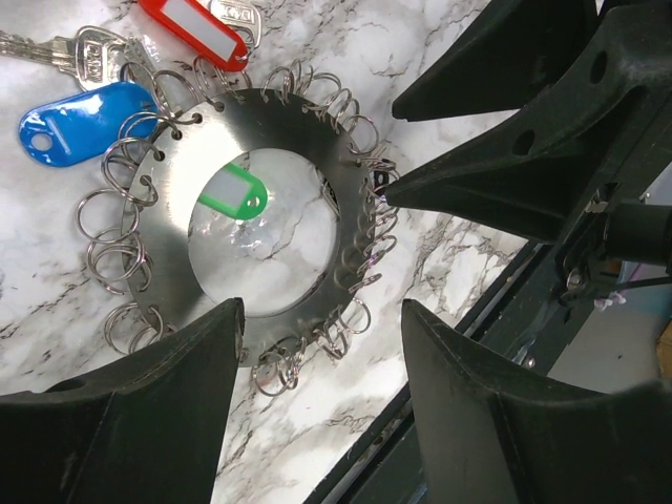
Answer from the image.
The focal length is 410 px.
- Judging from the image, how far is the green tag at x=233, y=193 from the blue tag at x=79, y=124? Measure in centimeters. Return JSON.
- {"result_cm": 6.7}
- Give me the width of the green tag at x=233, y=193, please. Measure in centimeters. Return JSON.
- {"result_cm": 2.9}
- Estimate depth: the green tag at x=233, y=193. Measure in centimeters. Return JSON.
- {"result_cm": 19.7}
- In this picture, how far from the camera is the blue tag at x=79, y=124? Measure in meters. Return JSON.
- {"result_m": 0.153}
